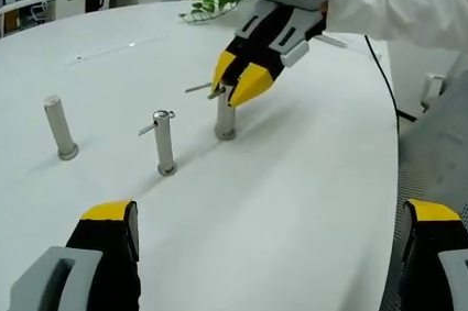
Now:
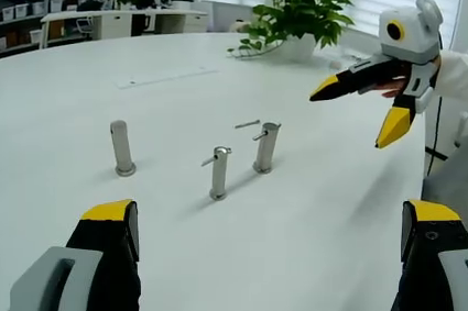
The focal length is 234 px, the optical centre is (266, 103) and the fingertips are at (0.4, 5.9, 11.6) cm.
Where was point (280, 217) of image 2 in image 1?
[242, 189]
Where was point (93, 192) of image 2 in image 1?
[38, 182]
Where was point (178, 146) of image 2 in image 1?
[123, 119]
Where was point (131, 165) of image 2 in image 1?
[73, 146]
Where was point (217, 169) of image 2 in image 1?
[160, 139]
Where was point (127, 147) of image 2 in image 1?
[66, 127]
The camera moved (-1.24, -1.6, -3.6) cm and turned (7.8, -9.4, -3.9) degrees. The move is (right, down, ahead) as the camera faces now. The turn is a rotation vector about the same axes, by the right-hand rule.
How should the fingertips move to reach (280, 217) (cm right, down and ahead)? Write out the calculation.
In image 1: (242, 189)
Lens distortion: too large to triangulate
Depth ≈ 22.8 cm
Right of the camera ≈ 1.4 cm
Down from the camera ≈ 12.1 cm
Offset = (right, down, depth) - fingertips = (1.4, 12.1, 22.8) - (0.4, 5.9, 11.6) = (1.0, 6.2, 11.2) cm
Between the fingers? no
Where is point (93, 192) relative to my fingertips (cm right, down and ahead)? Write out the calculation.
In image 1: (38, 182)
Lens distortion: too large to triangulate
Depth ≈ 18.9 cm
Right of the camera ≈ -18.9 cm
Down from the camera ≈ 9.7 cm
Offset = (right, down, depth) - fingertips = (-18.9, 9.7, 18.9) - (0.4, 5.9, 11.6) = (-19.3, 3.8, 7.3) cm
Between the fingers? no
